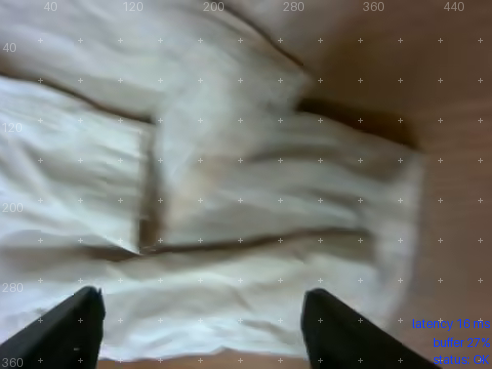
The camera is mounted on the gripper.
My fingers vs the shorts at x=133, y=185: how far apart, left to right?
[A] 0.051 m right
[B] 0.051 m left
B
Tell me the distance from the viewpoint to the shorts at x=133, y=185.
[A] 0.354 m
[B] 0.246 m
B
